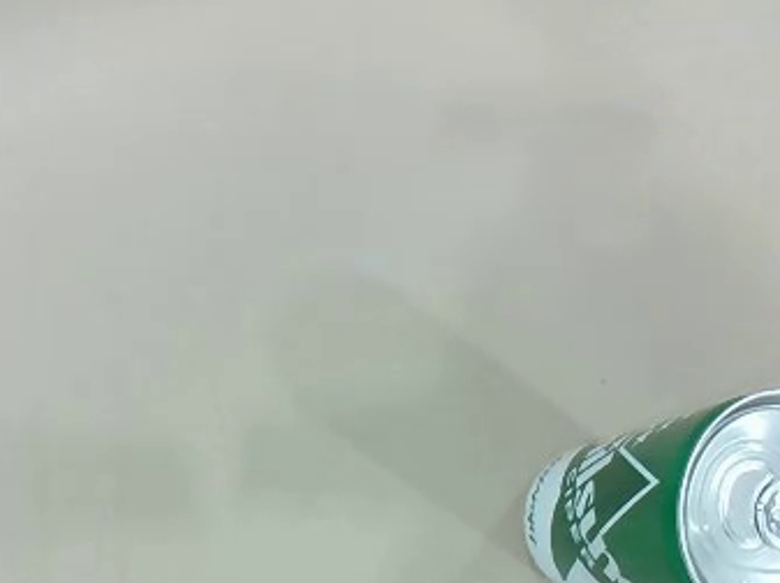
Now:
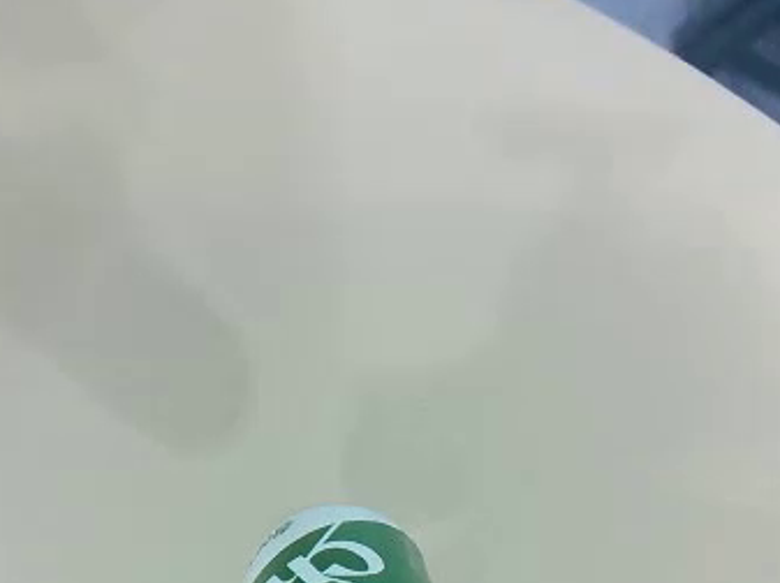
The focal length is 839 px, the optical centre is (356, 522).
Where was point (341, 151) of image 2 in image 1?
out of view
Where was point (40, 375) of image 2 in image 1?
out of view
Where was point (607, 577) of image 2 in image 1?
[259, 459]
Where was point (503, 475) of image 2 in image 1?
[91, 401]
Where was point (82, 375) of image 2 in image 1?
out of view
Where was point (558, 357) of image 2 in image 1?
[109, 253]
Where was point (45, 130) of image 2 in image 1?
out of view
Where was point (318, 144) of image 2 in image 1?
out of view
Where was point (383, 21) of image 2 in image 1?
out of view
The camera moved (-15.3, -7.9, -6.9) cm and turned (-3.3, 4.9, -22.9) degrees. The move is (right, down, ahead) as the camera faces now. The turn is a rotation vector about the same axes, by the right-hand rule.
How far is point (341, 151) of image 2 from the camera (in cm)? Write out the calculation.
Match in image 1: out of view, so can't triangulate
Depth by eye ~ 33.6 cm
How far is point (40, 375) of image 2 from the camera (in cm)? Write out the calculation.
Match in image 1: out of view, so can't triangulate
Depth by eye ~ 32.8 cm
